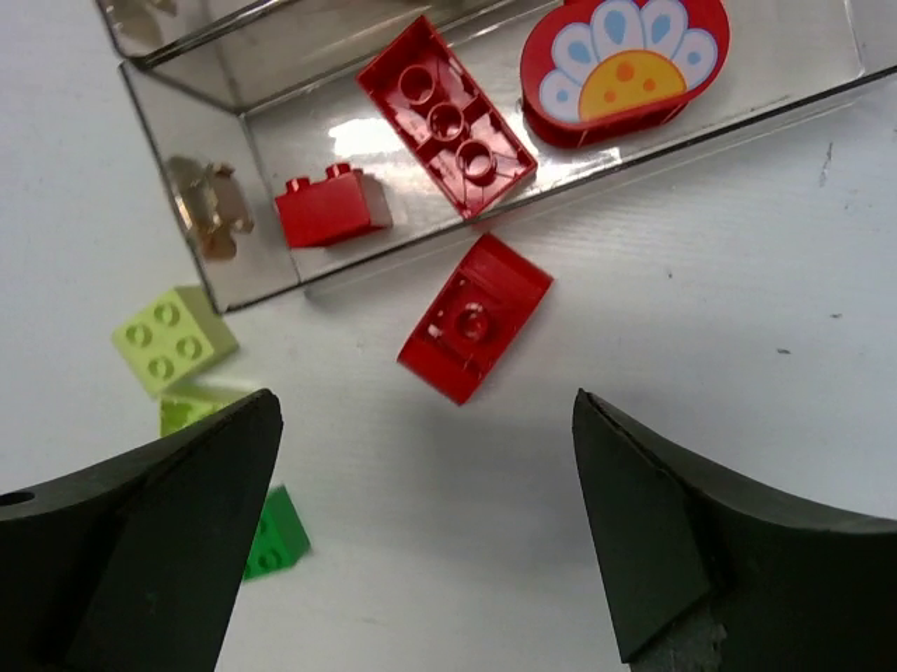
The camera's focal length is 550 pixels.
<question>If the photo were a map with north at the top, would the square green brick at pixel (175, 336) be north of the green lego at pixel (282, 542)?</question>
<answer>Yes.</answer>
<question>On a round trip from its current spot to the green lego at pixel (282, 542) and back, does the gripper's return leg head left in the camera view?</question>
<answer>No.</answer>
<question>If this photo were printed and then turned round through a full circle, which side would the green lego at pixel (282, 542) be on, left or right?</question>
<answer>Left.</answer>
